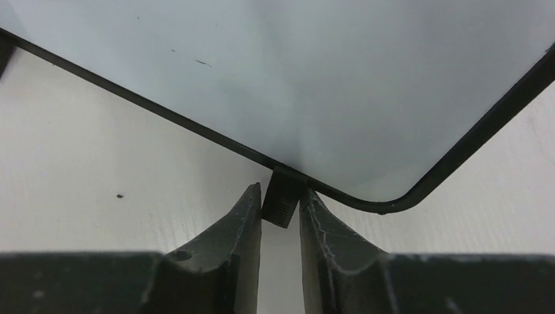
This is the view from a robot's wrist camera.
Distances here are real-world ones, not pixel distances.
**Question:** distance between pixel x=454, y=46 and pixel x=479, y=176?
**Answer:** about 103mm

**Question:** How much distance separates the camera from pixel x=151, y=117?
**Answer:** about 165mm

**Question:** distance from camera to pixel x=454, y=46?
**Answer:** about 84mm

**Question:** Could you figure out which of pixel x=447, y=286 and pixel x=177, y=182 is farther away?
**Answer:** pixel x=177, y=182

